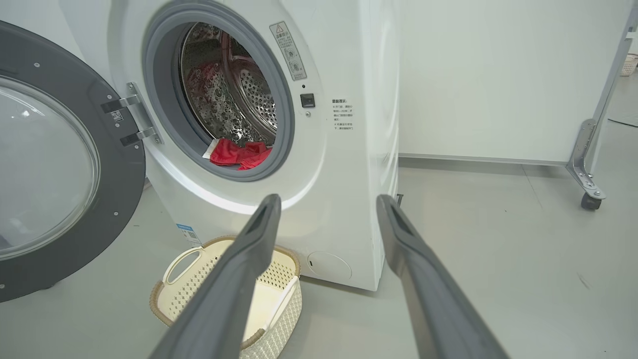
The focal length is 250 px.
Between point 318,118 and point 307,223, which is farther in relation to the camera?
point 307,223

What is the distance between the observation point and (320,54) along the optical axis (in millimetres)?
316

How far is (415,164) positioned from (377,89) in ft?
2.410

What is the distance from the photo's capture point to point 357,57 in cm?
30.5

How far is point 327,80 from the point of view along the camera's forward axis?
332 mm

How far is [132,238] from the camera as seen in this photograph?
95.4 centimetres

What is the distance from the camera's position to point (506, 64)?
2.229ft

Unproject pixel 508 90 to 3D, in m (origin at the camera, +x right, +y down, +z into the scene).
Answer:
(0.566, -0.327, 0.715)

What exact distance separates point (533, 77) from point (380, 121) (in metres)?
0.606

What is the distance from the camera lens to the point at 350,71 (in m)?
0.316

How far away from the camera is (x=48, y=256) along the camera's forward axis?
0.404 meters

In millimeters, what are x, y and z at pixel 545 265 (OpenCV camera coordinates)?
(535, 155, 563)

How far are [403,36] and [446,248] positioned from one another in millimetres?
634

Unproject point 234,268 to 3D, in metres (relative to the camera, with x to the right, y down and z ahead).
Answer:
(-0.025, 0.020, 0.073)

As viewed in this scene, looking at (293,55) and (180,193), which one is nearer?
(293,55)

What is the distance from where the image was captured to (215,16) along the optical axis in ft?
1.126

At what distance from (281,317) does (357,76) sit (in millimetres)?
407

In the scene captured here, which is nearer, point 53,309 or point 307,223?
point 307,223

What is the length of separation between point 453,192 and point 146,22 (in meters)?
0.915

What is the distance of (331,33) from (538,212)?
0.789 m

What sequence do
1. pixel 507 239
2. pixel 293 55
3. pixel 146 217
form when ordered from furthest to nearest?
1. pixel 146 217
2. pixel 507 239
3. pixel 293 55

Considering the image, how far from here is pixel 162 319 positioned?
448mm

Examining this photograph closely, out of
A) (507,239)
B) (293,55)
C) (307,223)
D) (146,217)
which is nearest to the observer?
(293,55)
